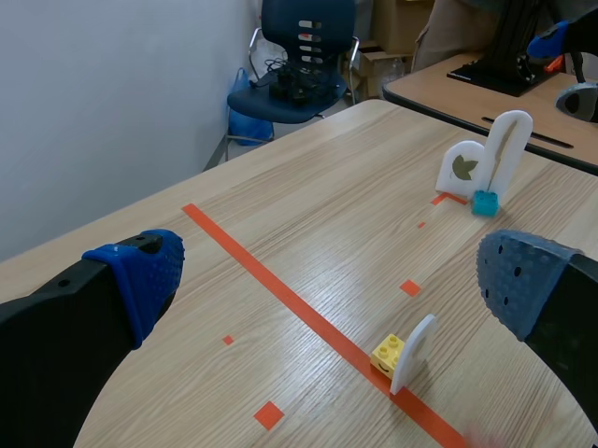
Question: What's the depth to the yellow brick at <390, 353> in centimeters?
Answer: 35.1 centimeters.

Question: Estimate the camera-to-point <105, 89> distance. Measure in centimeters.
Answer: Roughly 103.2 centimeters from the viewpoint.

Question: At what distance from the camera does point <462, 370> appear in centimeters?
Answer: It's roughly 35.8 centimeters from the lens.

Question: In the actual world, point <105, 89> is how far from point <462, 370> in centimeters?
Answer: It's about 112.3 centimeters.

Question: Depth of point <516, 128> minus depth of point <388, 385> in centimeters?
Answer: About 12.3 centimeters.

